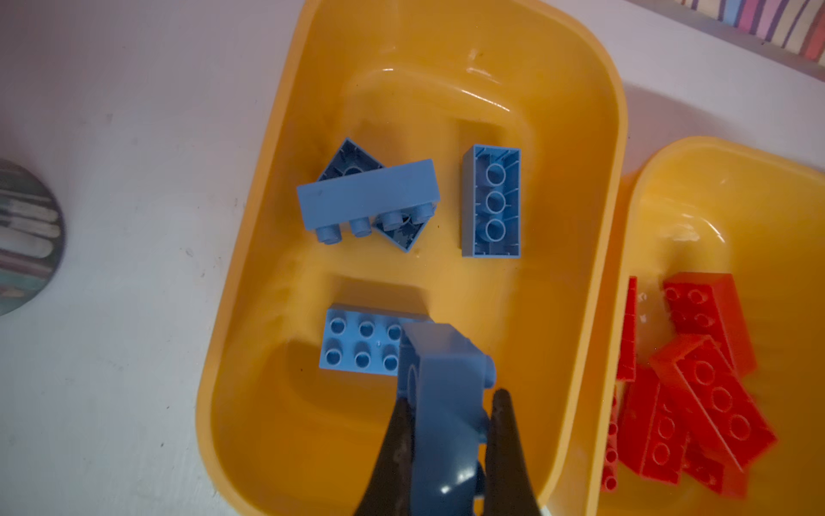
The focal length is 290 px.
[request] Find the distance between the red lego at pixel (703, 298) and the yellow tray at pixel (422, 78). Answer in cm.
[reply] Approximately 23.2 cm.
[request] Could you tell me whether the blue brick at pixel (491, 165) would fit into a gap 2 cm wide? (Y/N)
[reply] N.
